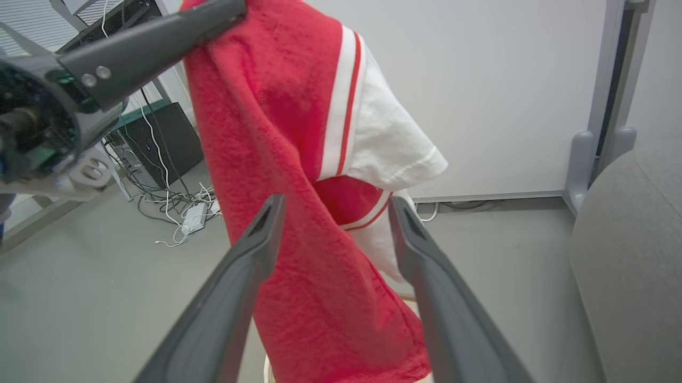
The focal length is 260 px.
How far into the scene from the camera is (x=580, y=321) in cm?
47.2

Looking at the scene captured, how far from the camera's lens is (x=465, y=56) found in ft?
1.79

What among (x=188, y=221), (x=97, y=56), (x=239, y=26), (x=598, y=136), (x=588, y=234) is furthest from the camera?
(x=188, y=221)

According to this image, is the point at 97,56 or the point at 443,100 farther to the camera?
the point at 443,100

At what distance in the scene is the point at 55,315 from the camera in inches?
38.22

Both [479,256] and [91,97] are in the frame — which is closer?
[91,97]

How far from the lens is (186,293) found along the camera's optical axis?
33.47 inches

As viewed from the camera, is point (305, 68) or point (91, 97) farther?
point (305, 68)

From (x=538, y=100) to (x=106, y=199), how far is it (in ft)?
8.86

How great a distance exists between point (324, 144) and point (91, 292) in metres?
1.43

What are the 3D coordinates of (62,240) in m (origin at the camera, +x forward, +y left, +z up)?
(1.573, 1.760, -0.323)

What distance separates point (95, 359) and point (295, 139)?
3.523ft

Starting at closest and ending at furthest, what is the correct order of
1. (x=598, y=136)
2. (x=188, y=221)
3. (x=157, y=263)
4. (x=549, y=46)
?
(x=549, y=46) < (x=598, y=136) < (x=157, y=263) < (x=188, y=221)

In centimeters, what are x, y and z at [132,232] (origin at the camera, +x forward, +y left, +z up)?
(136.3, 109.9, -22.8)

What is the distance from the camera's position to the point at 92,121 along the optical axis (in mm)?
92

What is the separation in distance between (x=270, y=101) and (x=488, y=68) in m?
0.59

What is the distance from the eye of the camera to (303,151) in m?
0.14

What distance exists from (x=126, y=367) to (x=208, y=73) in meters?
0.95

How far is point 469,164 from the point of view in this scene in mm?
684

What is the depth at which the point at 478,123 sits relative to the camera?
618 mm

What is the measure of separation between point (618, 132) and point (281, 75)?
0.77 metres

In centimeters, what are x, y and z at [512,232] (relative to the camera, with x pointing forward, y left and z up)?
(69.0, -46.9, -11.4)

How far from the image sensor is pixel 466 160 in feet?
2.23
